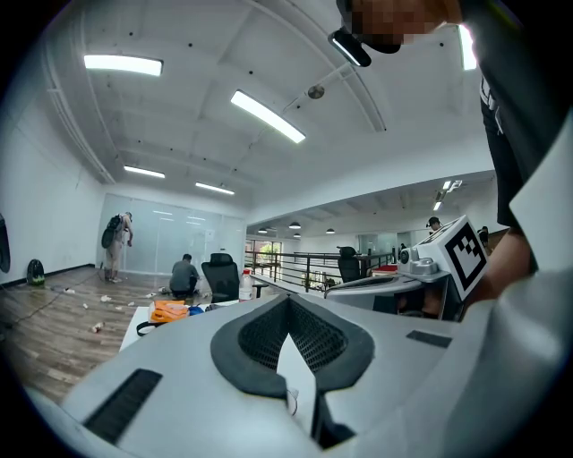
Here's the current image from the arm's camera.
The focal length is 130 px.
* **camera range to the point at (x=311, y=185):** 337.2 centimeters
